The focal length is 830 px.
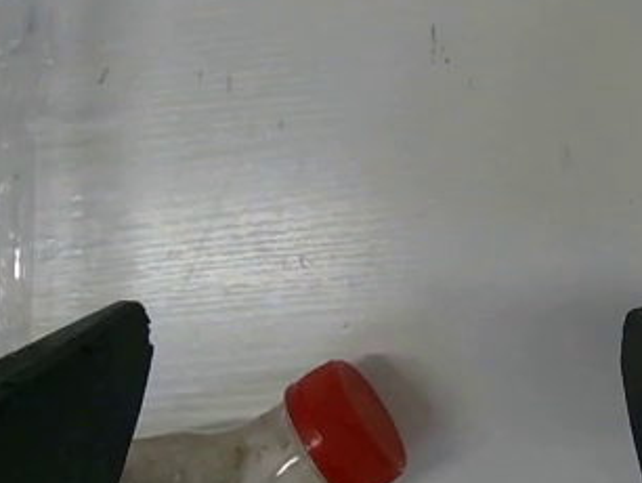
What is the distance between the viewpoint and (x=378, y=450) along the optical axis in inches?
9.08

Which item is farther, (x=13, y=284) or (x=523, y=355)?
(x=13, y=284)

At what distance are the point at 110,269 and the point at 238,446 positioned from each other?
8.2cm

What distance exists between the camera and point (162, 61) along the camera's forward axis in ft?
0.937

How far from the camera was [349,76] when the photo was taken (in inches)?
10.53

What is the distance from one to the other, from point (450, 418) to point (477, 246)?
0.180 ft

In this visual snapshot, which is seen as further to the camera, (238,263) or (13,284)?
(13,284)

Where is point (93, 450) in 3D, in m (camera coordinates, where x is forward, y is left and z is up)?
(0.129, 0.034, -0.031)

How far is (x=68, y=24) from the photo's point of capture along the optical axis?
0.295 m

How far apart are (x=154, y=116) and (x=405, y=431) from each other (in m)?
0.134

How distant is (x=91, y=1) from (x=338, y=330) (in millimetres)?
143

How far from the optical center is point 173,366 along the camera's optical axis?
28.3cm

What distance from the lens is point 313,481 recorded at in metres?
0.234

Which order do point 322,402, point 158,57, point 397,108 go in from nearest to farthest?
point 322,402
point 397,108
point 158,57

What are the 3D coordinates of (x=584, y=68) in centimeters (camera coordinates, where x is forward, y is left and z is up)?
(24.7, -8.1, 5.4)

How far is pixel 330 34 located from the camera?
269 millimetres

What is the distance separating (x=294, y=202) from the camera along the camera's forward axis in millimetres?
272

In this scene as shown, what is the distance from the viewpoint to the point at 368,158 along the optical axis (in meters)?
0.265

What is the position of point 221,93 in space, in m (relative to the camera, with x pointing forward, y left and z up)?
(0.279, 0.033, 0.050)

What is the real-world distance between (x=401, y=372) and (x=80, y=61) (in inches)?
6.05

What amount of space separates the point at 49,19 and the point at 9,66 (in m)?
0.022

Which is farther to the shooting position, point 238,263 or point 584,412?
point 238,263

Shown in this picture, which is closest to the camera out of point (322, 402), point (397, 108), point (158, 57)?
point (322, 402)
